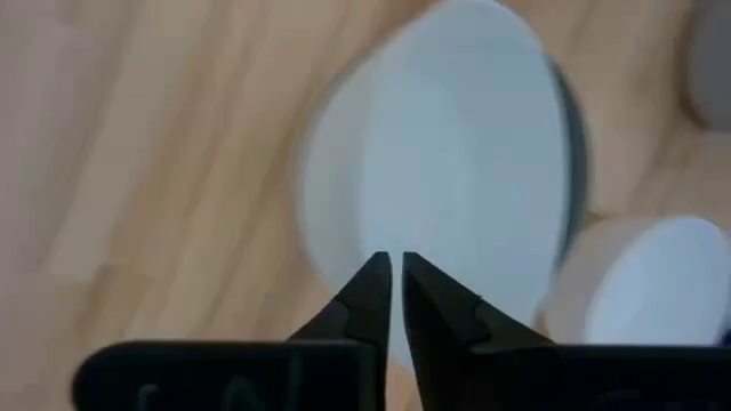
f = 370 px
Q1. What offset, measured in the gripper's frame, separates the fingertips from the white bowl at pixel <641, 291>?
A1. That's 24.7 cm right, 13.6 cm down and 20.3 cm forward.

